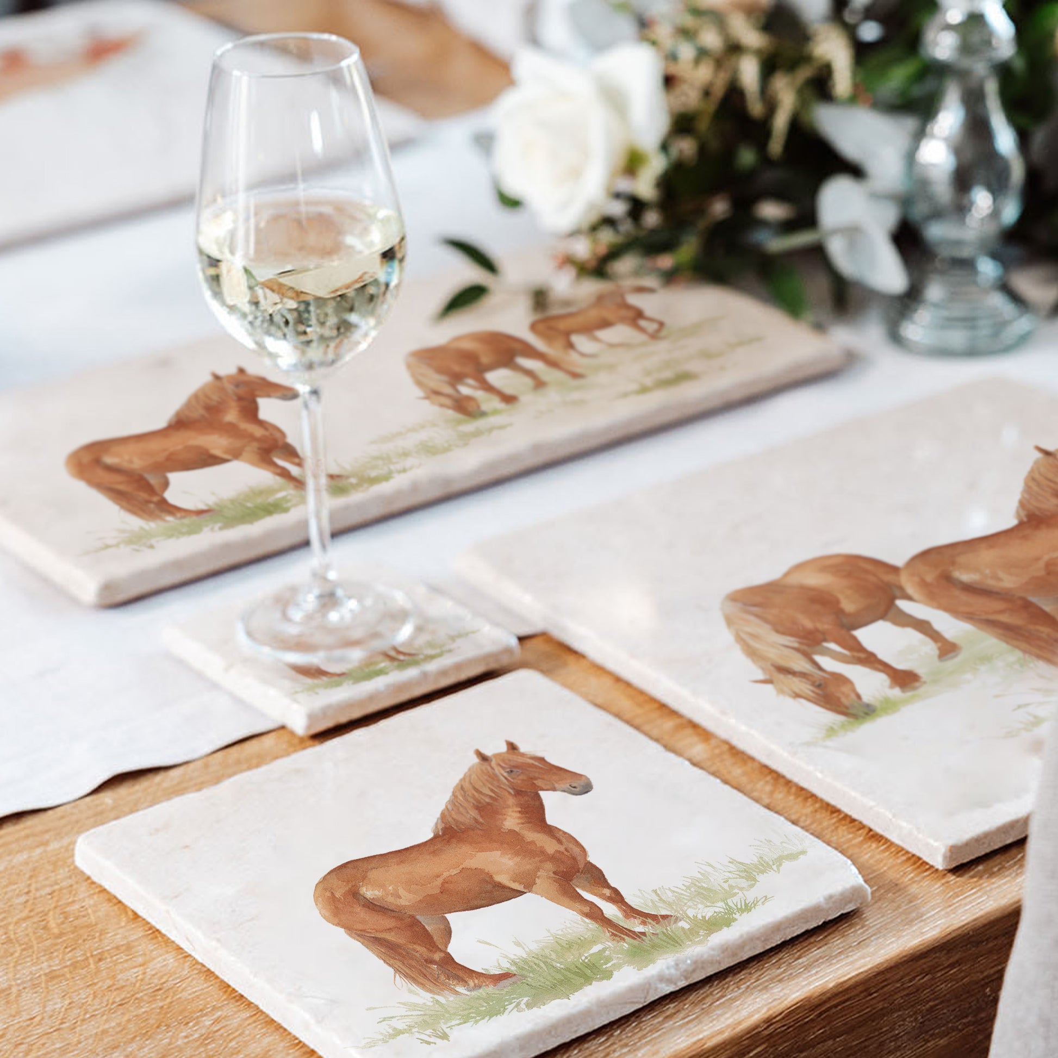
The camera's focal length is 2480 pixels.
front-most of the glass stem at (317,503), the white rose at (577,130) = the glass stem
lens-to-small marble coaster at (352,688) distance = 849mm
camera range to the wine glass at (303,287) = 815mm
